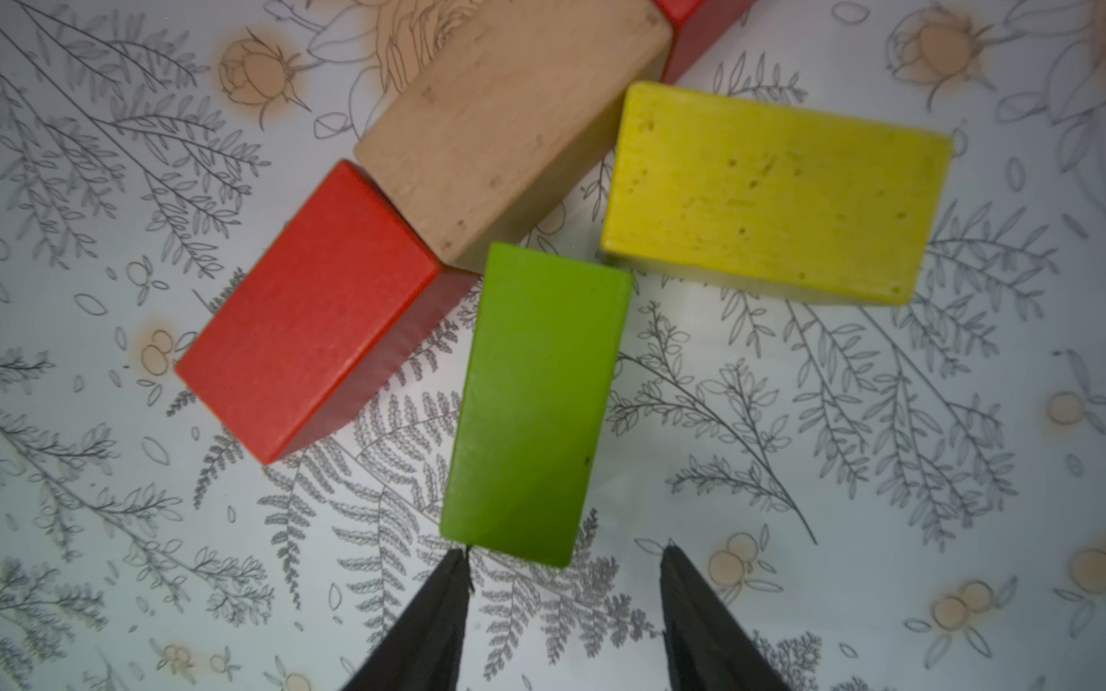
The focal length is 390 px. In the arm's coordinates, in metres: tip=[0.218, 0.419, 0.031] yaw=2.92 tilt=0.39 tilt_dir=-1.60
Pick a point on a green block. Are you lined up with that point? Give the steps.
Green block: at (533, 406)
Spot straight below the gripper: (566, 526)
Offset right in the image ≈ -0.004 m
Offset up in the image ≈ 0.041 m
Image right, in the arm's axes = (cos(yaw), sin(yaw)) = (cos(2.92), sin(2.92)) = (-0.976, 0.220)
Image up, in the arm's axes = (-sin(yaw), cos(yaw)) = (-0.220, -0.976)
Move = offset right × image right + offset up × image up = -0.004 × (-0.976, 0.220) + 0.041 × (-0.220, -0.976) = (-0.005, -0.041) m
Target = tip + move = (0.218, 0.419) + (-0.005, -0.041) = (0.213, 0.378) m
Distance to move = √((-0.005)² + (-0.041)²) = 0.041 m
Lined up (within 0.02 m)? 0.041 ≥ 0.02, so no
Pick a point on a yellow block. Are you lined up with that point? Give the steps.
Yellow block: at (772, 192)
Spot straight below the gripper: (566, 526)
Offset right in the image ≈ 0.041 m
Offset up in the image ≈ 0.080 m
Image right, in the arm's axes = (cos(yaw), sin(yaw)) = (cos(2.92), sin(2.92)) = (-0.976, 0.220)
Image up, in the arm's axes = (-sin(yaw), cos(yaw)) = (-0.220, -0.976)
Move = offset right × image right + offset up × image up = 0.041 × (-0.976, 0.220) + 0.080 × (-0.220, -0.976) = (-0.058, -0.069) m
Target = tip + move = (0.218, 0.419) + (-0.058, -0.069) = (0.160, 0.350) m
Distance to move = √((-0.058)² + (-0.069)²) = 0.090 m
Lined up (within 0.02 m)? 0.090 ≥ 0.02, so no
